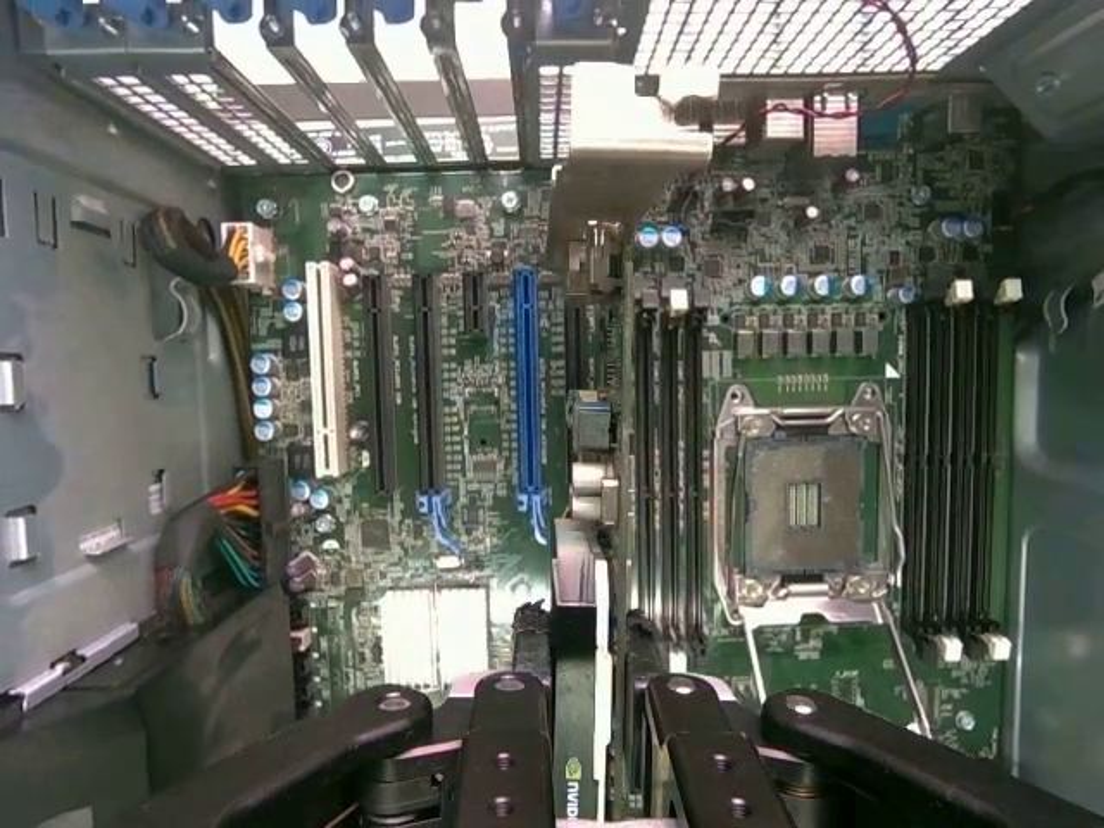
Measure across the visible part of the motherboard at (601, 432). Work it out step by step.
Physical size ≈ 31.6 cm
Endpoints: (257, 432), (1008, 432)
Size in pixels = 1008 − 257 = 751 px
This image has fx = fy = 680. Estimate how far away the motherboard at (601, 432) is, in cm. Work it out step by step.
Depth = focal length × physical size / size in pixels = 680 × 31.6 / 751 = 28.6 cm
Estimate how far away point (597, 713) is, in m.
0.127
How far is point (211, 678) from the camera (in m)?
0.208
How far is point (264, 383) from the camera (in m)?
0.275
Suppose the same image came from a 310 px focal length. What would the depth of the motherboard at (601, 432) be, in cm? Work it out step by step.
Depth = focal length × physical size / size in pixels = 310 × 31.6 / 751 = 13.0 cm
